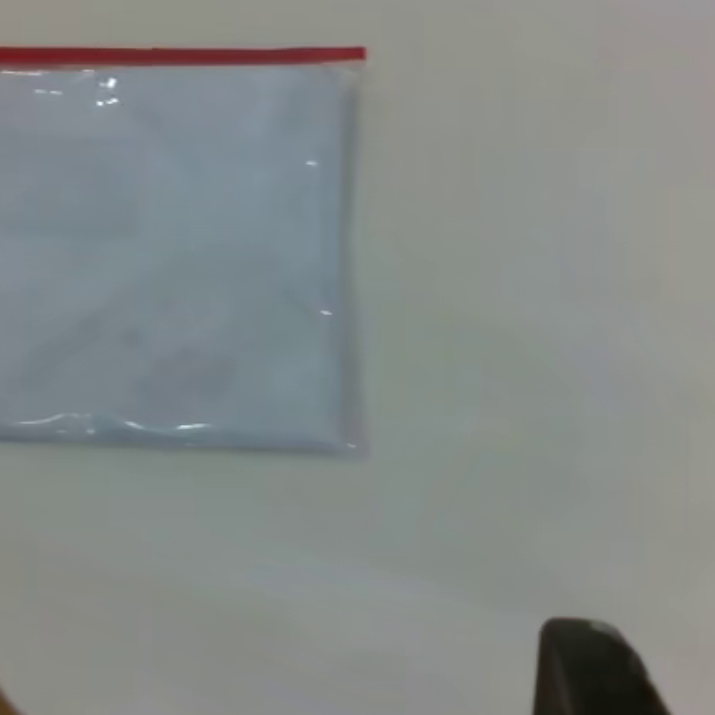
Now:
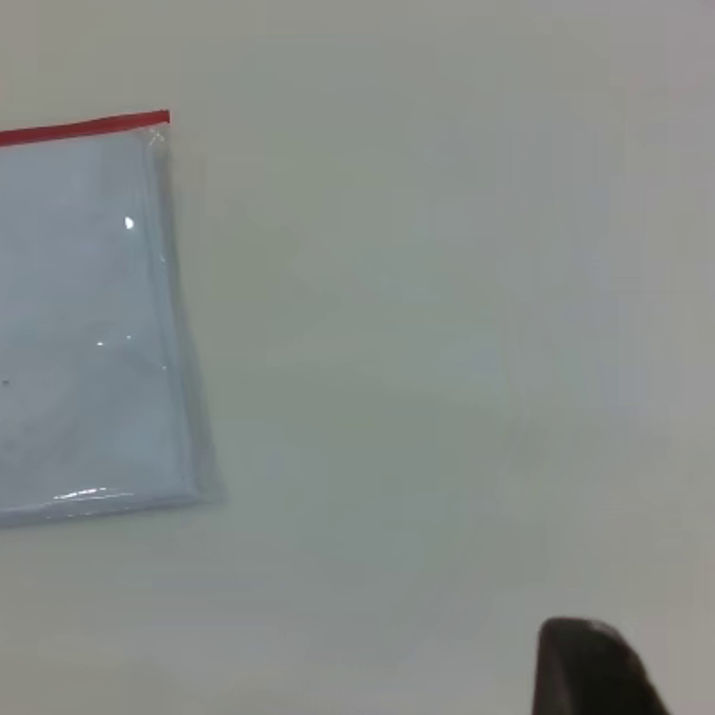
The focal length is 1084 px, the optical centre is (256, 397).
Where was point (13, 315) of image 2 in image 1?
[182, 237]
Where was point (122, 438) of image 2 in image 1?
[272, 377]
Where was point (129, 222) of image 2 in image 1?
[311, 162]
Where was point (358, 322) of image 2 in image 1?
[527, 296]
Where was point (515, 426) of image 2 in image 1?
[677, 428]
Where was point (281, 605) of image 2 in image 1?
[408, 569]
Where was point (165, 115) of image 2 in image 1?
[360, 52]
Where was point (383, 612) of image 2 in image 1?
[510, 594]
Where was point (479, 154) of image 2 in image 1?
[683, 137]
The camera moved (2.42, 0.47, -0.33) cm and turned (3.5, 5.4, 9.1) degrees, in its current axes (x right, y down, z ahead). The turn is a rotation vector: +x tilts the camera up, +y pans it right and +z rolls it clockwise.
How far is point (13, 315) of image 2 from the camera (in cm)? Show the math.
In image 1: (182, 237)
Lens distortion: small
With the camera's turn undone = (182, 237) rotated by (-3.5, -5.4, -9.1) degrees = (60, 324)
Shift in x = 60 − 13 = 47 px
Pixels from centre = 60 − 256 = -196 px
Depth = (focal length × move right − pixels from centre × move ahead) ÷ shift = (1084 × 2.42 − (-196) × (-0.33)) ÷ 47 = (2623.28 − 64.68) ÷ 47 = 2558.6 ÷ 47 = 54.4 cm
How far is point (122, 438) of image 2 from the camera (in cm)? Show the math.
In image 1: (272, 377)
Lens distortion: small
With the camera's turn undone = (272, 377) rotated by (-3.5, -5.4, -9.1) degrees = (172, 449)
Shift in x = 172 − 122 = 50 px
Pixels from centre = 172 − 256 = -84 px
Depth = (focal length × move right − pixels from centre × move ahead) ÷ shift = (1084 × 2.42 − (-84) × (-0.33)) ÷ 50 = (2623.28 − 27.72) ÷ 50 = 2595.56 ÷ 50 = 51.9 cm
